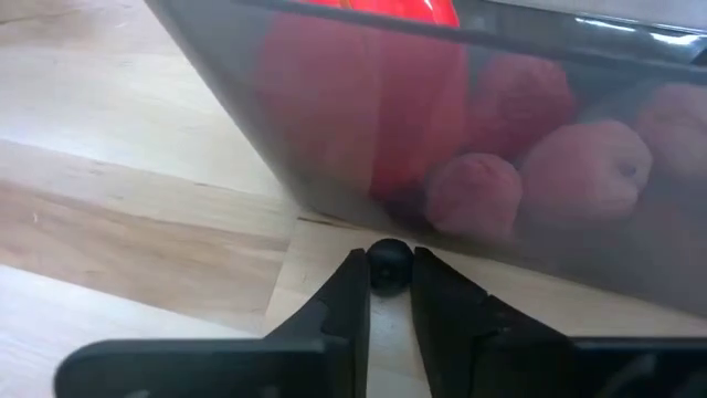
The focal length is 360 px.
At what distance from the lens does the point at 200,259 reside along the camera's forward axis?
0.367 feet

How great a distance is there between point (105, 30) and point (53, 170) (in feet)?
0.237

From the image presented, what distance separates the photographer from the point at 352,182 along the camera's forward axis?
0.090m

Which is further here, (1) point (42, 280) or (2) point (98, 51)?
(2) point (98, 51)

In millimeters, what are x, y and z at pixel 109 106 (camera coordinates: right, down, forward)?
(-96, -37, 140)

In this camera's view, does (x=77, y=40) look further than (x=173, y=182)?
Yes

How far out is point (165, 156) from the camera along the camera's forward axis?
129 mm

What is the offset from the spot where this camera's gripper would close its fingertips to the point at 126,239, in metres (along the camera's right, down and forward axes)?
(-0.084, -0.006, 0.006)

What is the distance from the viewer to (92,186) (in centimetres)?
12.4

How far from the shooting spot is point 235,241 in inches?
4.50

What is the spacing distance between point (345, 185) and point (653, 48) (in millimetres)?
141

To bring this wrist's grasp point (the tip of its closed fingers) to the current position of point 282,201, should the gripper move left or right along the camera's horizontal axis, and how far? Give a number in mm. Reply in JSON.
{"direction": "left", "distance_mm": 35}

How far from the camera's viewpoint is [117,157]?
0.129 meters

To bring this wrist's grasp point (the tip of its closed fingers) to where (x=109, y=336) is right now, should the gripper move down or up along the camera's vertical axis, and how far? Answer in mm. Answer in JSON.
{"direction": "down", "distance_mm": 21}

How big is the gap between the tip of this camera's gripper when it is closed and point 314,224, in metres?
0.027

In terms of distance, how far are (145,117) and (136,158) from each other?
0.061 ft

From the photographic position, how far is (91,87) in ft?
0.473

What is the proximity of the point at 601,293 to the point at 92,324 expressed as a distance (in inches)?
5.89

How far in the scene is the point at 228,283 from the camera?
108mm

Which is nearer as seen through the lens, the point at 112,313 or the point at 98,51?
the point at 112,313

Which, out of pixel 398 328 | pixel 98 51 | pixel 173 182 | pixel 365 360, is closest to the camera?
pixel 365 360

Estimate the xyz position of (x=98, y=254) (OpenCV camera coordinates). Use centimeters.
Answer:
(-8.1, 1.7, 11.3)

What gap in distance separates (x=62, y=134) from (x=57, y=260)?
5.1 centimetres

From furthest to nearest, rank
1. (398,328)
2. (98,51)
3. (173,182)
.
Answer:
(98,51) > (173,182) > (398,328)

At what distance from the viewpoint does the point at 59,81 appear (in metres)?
0.146

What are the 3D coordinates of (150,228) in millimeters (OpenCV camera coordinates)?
(-66, 9, 117)

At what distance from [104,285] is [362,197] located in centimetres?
8.4
